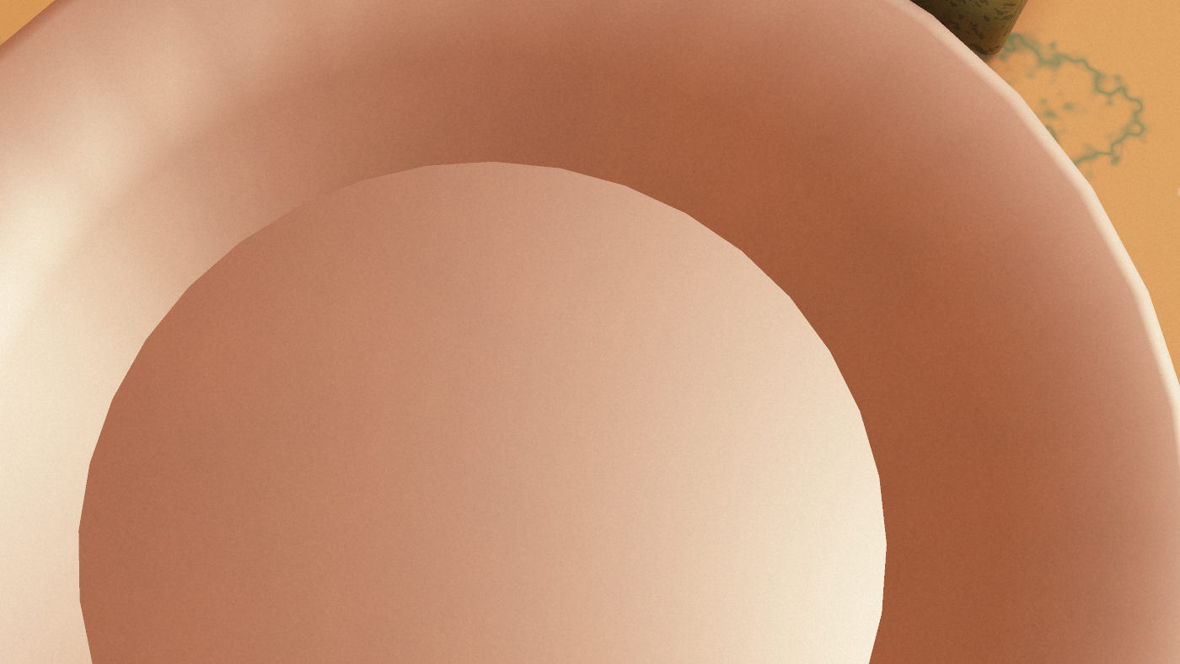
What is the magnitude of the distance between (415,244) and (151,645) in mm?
88

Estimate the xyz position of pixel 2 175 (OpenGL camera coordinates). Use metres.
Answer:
(-0.107, 0.028, -0.497)

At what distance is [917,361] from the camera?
497 mm

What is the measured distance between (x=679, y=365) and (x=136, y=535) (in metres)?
0.102

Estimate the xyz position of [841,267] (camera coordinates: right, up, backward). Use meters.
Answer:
(0.046, 0.012, -0.503)

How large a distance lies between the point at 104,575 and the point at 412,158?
0.314 feet

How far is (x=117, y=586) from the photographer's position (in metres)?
0.486

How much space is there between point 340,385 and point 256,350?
17 millimetres

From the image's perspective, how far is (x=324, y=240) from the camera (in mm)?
507

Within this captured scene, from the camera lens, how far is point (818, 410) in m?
0.498

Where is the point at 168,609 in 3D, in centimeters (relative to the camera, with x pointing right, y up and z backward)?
(-7.5, -4.9, -48.5)

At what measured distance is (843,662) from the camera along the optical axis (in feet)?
1.586

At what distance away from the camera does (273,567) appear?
1.600ft

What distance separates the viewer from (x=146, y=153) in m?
0.504

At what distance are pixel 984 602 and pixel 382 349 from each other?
4.63 inches

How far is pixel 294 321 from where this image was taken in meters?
0.502

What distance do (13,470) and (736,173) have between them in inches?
5.60

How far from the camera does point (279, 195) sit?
50.9cm
